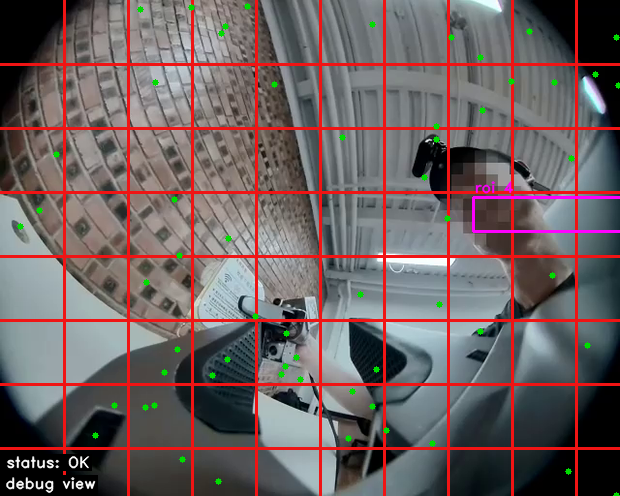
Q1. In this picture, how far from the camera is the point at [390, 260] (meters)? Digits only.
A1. 1.99

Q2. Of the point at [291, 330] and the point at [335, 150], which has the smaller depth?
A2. point at [291, 330]

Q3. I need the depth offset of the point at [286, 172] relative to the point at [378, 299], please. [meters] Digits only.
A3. -1.78

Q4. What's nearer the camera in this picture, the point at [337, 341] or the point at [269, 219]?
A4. point at [269, 219]

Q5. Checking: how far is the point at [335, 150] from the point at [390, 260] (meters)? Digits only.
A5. 1.65

